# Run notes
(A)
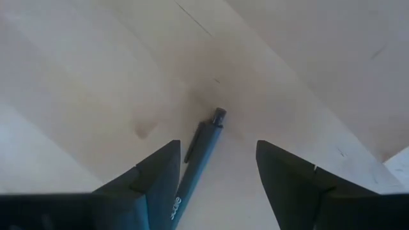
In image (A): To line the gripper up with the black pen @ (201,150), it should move 1.2 cm left and 1.0 cm down.
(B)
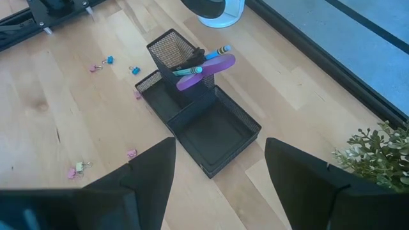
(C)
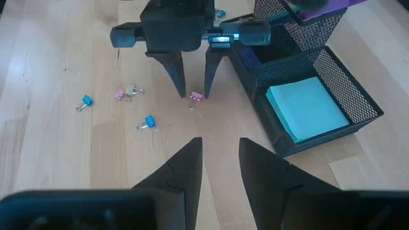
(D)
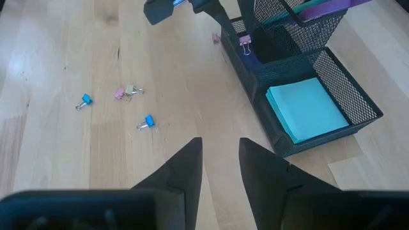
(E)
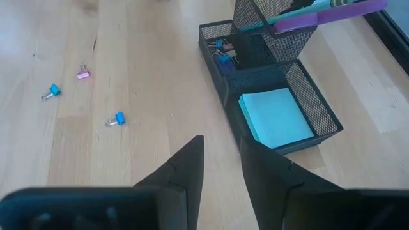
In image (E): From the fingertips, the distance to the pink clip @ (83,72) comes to 27.2 cm.
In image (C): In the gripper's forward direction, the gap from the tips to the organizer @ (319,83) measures 17.7 cm.
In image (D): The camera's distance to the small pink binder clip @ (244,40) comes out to 29.8 cm.
